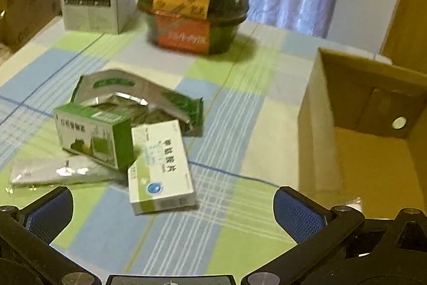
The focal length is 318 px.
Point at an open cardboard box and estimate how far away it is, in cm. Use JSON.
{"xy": [383, 158], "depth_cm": 39.6}
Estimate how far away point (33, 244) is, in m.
0.064
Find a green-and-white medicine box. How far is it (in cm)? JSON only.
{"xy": [94, 139], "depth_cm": 35.6}
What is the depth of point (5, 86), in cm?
51.9
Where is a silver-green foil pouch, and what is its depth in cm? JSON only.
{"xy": [128, 95], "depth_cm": 41.4}
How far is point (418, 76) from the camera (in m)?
0.347
